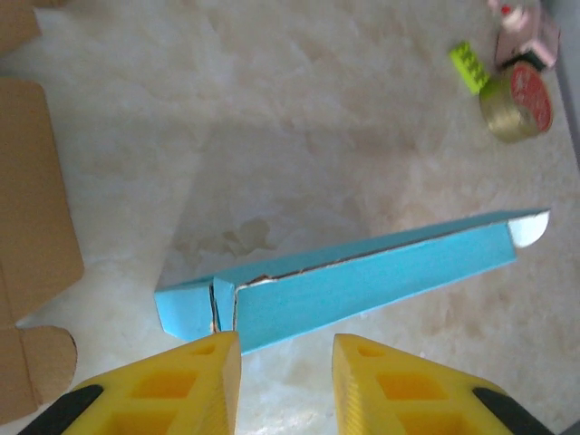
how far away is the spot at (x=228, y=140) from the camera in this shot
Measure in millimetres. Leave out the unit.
287
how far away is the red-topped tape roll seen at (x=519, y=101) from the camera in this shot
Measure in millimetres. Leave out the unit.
440
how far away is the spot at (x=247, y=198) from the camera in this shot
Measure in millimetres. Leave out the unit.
286
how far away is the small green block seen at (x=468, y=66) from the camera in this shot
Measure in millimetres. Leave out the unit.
452
